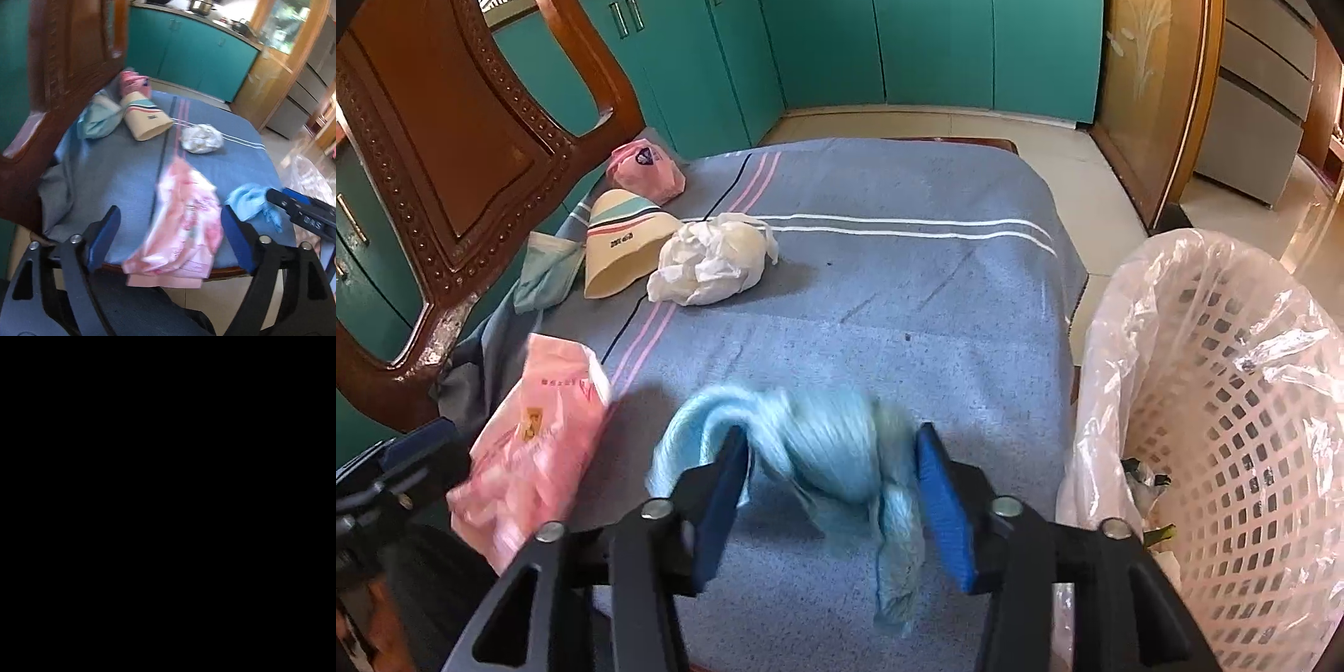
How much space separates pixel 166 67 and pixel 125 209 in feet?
5.09

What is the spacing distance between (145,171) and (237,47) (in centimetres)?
161.2

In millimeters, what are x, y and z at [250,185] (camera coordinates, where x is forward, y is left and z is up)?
(254, -147, -31)

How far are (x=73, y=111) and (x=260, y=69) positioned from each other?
1.62 meters

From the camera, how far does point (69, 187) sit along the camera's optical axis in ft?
0.53

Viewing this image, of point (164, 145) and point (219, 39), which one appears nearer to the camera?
point (164, 145)

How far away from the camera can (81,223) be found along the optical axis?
153 mm

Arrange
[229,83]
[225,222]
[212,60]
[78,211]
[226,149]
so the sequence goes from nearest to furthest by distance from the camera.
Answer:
[225,222] → [78,211] → [226,149] → [212,60] → [229,83]

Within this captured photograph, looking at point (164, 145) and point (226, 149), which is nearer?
point (164, 145)

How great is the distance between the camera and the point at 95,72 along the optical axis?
0.20 metres

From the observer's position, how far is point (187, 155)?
10.55 inches

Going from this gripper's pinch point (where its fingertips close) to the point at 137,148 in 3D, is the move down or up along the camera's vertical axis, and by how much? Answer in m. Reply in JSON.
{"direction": "up", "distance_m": 0.064}

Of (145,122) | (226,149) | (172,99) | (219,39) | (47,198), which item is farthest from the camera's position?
(219,39)

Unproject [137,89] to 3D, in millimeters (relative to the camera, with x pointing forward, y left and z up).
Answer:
(288, 61, 157)

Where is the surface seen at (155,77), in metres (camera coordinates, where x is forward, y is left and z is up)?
(1.433, 0.128, 0.919)

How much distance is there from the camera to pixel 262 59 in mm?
1074

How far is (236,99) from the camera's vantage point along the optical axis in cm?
153.0

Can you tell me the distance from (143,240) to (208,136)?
191mm

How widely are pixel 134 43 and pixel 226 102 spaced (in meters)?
1.20

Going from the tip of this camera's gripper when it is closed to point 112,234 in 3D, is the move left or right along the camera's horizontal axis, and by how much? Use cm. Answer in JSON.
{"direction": "left", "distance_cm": 3.7}

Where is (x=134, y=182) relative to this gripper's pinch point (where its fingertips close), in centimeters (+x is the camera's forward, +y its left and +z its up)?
(7.9, 4.6, 1.3)

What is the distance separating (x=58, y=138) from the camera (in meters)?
0.14

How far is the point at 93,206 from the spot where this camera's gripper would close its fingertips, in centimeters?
10.1

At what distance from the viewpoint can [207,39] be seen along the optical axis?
107.6 cm

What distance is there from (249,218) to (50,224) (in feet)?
0.85

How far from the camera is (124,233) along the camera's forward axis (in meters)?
0.16
